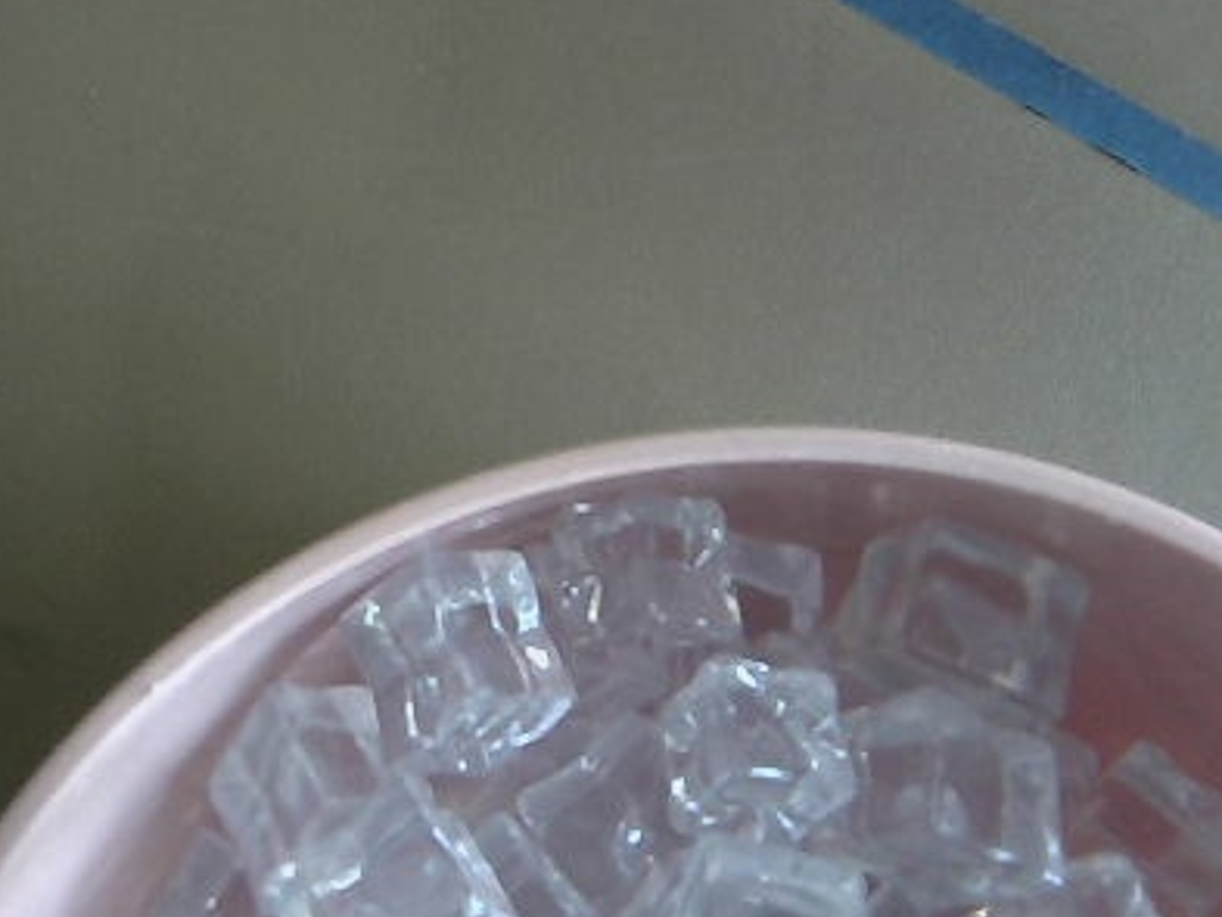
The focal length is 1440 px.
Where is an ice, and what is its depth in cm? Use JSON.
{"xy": [471, 679], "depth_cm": 19.2}
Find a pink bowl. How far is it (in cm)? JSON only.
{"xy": [1217, 657], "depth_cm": 17.4}
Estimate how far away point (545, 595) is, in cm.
19.4
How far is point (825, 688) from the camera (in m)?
0.191
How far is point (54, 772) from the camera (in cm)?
15.0
